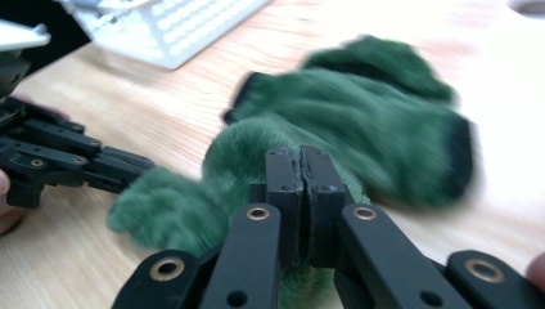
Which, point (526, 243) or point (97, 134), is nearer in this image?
point (526, 243)

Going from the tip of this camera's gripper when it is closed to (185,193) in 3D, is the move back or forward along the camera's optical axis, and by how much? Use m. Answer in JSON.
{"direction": "forward", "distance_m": 0.058}

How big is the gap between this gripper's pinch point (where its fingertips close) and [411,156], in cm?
9.2

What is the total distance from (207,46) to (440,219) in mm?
327

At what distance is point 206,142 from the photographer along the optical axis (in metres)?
0.246

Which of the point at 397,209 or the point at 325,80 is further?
the point at 325,80

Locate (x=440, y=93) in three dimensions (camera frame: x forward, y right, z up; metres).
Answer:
(0.214, 0.129, 0.047)

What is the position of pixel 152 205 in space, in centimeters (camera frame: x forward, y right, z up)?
(16.8, -7.2, -3.1)

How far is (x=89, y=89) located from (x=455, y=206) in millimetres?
409

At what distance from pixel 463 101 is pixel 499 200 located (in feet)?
0.298

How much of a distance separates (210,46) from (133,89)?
11.1 cm

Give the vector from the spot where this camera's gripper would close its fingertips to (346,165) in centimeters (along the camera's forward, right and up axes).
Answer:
(6.2, 3.8, 0.0)

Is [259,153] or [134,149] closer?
[259,153]

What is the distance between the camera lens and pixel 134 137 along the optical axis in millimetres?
271

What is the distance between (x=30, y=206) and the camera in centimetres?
17.4

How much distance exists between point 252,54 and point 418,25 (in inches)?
7.40

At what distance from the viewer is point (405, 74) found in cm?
21.9

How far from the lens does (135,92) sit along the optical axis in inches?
12.90

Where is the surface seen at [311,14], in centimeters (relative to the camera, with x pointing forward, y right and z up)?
(37.2, 5.3, 18.6)

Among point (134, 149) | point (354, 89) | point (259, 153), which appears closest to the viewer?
point (259, 153)

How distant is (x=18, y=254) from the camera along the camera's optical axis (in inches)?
7.91

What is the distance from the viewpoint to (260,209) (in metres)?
0.070

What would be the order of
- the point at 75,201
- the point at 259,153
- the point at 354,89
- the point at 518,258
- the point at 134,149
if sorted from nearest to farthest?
the point at 259,153
the point at 518,258
the point at 354,89
the point at 75,201
the point at 134,149

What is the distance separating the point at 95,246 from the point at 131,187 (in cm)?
5.2

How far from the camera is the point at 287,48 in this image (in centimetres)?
32.7

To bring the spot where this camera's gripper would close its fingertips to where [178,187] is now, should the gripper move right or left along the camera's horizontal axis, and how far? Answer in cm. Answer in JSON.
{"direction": "left", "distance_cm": 6.9}

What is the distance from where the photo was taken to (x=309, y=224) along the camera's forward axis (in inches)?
3.26
